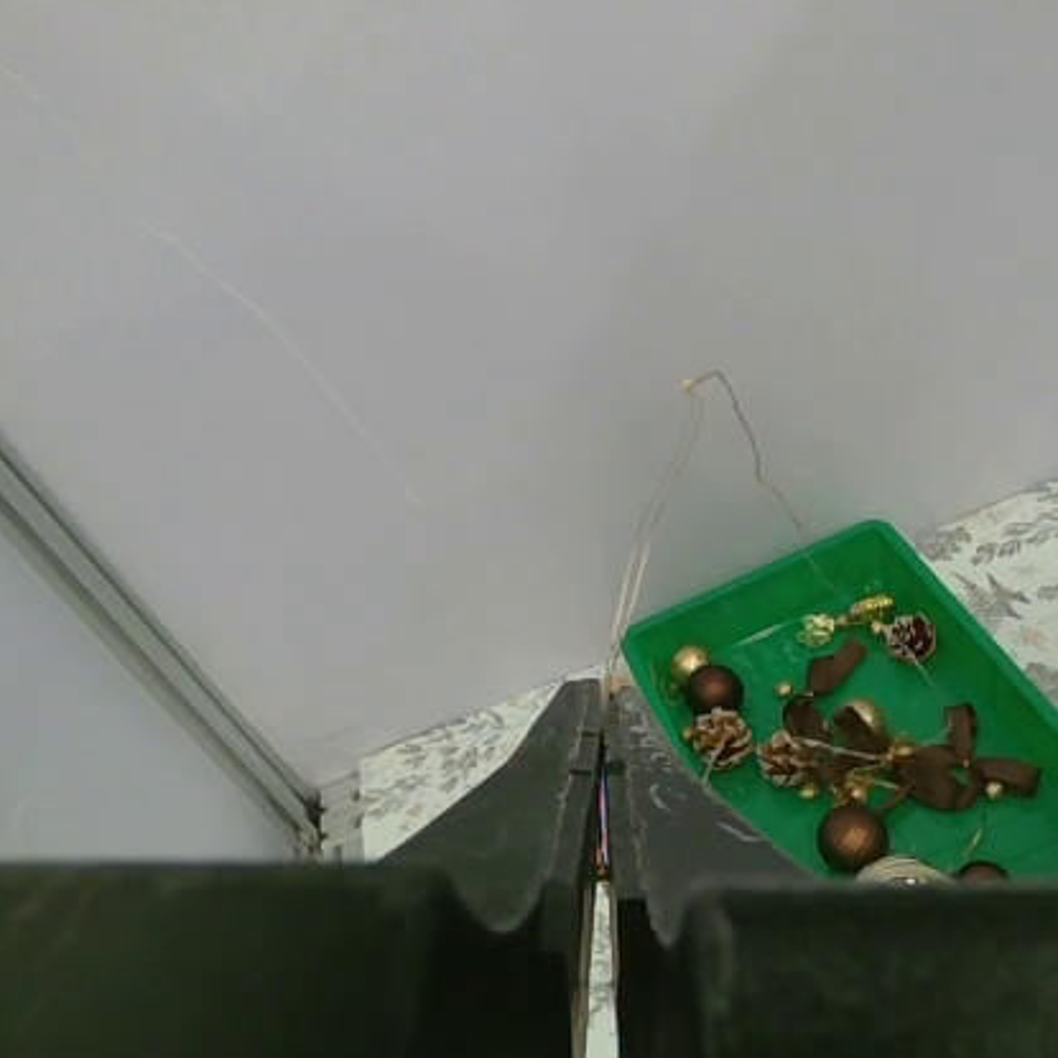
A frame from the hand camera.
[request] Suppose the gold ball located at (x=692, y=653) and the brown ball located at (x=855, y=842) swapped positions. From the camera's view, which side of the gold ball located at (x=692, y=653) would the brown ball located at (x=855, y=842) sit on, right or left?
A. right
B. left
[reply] B. left
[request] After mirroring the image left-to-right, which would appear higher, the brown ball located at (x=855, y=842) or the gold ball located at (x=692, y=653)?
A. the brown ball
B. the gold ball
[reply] B. the gold ball
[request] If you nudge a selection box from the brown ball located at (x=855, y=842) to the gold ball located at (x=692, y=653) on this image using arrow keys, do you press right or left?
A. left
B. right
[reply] A. left
